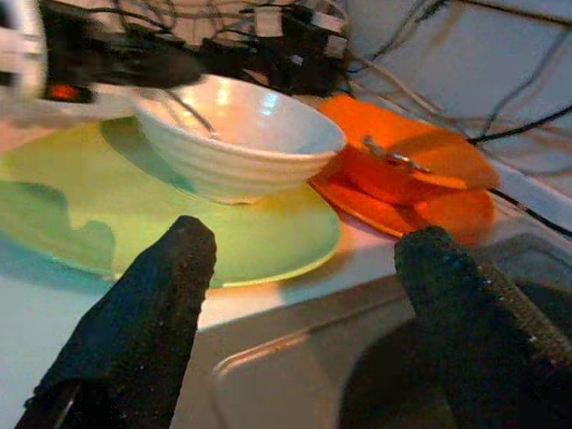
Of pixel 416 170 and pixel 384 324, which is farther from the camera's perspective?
pixel 416 170

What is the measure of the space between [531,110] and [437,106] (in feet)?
0.418

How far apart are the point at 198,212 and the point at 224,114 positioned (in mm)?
99

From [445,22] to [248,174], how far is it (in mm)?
443

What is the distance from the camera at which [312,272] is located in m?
0.247

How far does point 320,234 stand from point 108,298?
21.0 cm

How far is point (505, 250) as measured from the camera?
353 millimetres

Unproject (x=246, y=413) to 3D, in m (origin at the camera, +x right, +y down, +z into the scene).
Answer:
(-0.017, 0.086, 0.156)

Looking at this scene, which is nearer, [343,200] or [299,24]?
[343,200]

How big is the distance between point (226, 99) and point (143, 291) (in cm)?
26.8

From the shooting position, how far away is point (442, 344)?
7.9 centimetres

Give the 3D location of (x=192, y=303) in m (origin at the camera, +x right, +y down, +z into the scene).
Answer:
(-0.021, 0.020, 0.081)

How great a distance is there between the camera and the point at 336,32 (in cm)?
60.4

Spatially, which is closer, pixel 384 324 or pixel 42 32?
pixel 42 32

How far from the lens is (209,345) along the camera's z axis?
0.583ft

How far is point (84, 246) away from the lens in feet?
0.646

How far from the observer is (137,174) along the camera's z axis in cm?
27.5

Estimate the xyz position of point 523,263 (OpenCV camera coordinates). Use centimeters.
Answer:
(22.4, 4.6, 34.2)

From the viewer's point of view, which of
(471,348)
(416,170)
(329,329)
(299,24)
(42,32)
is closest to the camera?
(471,348)

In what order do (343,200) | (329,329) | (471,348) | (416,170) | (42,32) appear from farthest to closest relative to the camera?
(343,200), (416,170), (329,329), (42,32), (471,348)

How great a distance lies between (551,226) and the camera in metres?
0.419

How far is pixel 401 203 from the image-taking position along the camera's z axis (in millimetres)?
347

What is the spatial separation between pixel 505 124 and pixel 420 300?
45.1 centimetres
